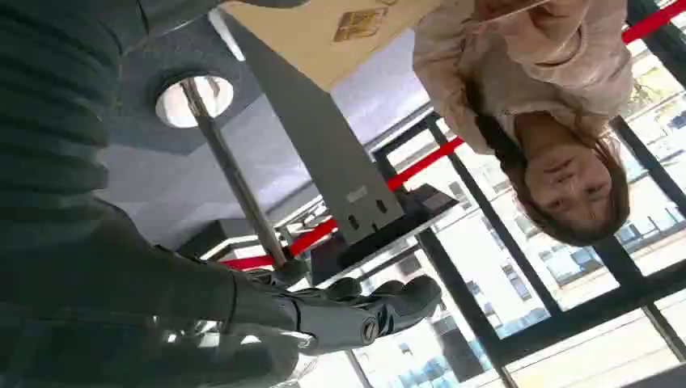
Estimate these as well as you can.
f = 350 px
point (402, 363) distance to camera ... 11.9 feet.
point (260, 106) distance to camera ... 6.3 feet.
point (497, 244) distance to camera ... 10.8 feet.
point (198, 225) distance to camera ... 10.5 feet.
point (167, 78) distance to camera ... 4.6 feet.
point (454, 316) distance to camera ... 11.3 feet.
